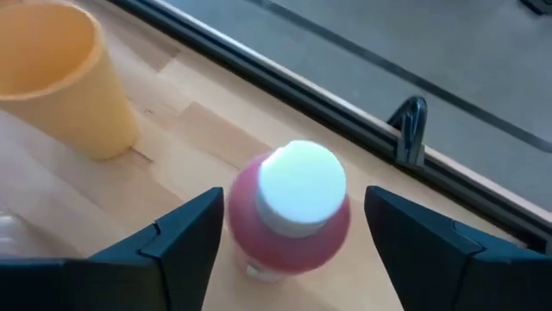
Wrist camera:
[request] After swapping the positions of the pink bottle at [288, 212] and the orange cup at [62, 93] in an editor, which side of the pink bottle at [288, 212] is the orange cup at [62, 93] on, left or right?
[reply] right
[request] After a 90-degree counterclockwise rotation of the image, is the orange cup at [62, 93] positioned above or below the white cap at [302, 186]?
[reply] below
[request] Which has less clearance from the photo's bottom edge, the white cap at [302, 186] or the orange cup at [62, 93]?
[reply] the white cap
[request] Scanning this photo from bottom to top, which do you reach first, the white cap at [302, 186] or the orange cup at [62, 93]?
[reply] the white cap
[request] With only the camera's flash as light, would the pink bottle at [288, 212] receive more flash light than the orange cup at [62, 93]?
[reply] yes
